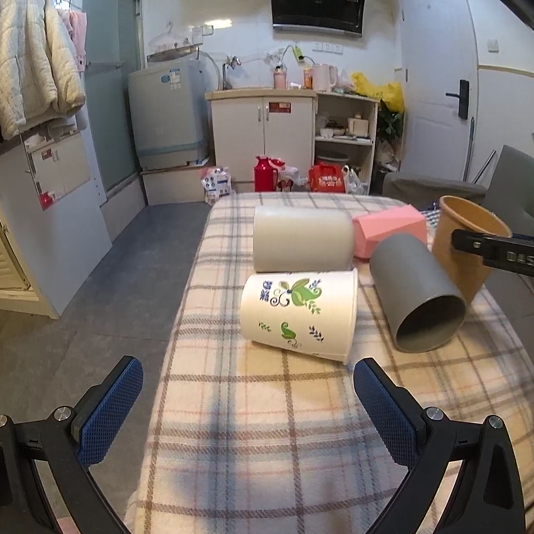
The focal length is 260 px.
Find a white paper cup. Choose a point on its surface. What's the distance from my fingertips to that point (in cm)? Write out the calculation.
Where the fingertips would meet: at (247, 353), depth ≈ 13.1 cm
White paper cup: at (306, 312), depth ≈ 16.4 cm
Ahead = object depth - fingertip depth = 16.4 - 13.1 = 3.3 cm
Right of the fingertips ≈ 3.8 cm
Down from the fingertips ≈ -1.8 cm
Total distance = √(ahead² + right² + down²) = √(3.3² + 3.8² + (-1.8)²) = 5.3 cm
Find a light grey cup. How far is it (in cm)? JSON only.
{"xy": [397, 266], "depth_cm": 19.4}
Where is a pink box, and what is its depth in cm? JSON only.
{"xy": [372, 229], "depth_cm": 26.6}
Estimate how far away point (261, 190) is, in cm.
153.8
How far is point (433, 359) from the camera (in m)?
0.182
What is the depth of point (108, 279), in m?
1.150
